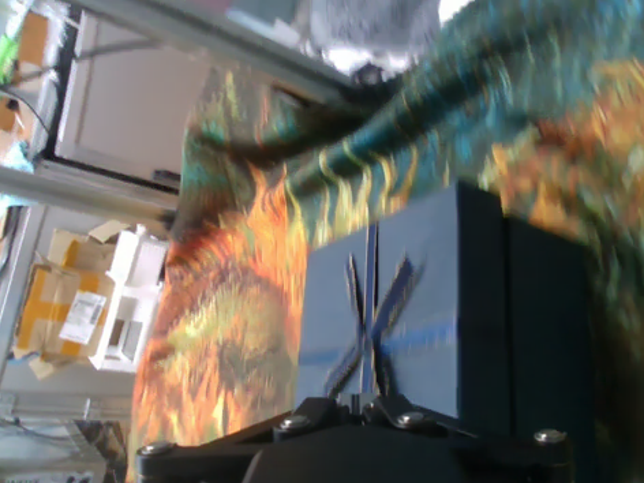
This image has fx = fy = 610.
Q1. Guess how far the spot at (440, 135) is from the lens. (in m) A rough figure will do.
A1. ~0.47 m.

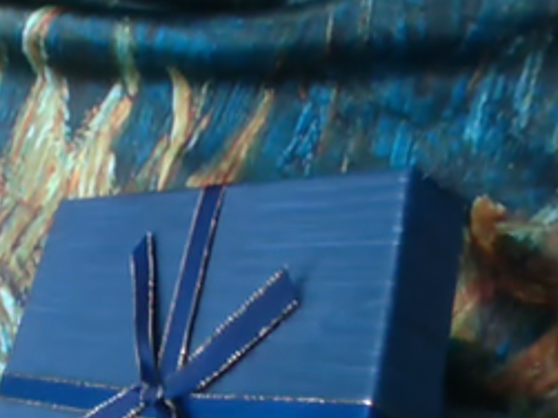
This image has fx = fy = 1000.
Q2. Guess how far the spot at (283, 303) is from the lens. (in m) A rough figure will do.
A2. ~0.30 m.

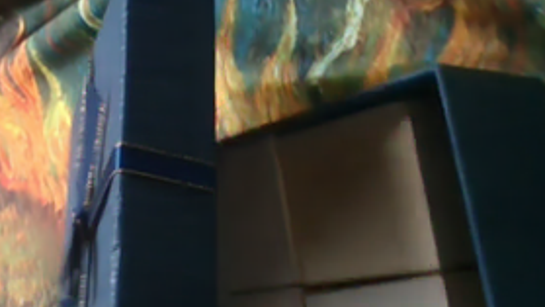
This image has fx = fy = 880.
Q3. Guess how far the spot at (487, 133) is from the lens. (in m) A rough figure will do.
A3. ~0.30 m.

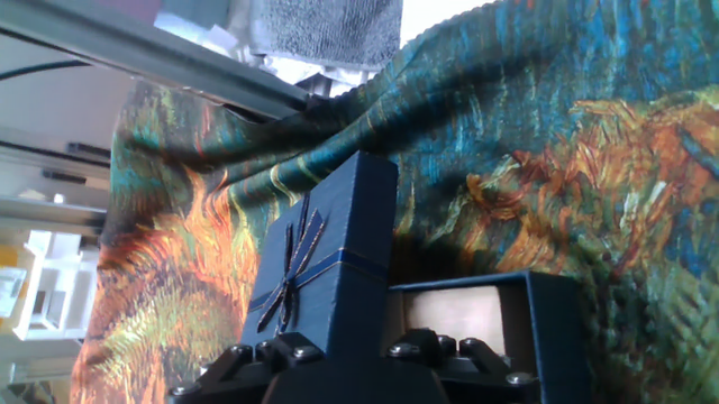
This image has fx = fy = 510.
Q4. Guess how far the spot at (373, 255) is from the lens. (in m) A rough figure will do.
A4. ~0.30 m.

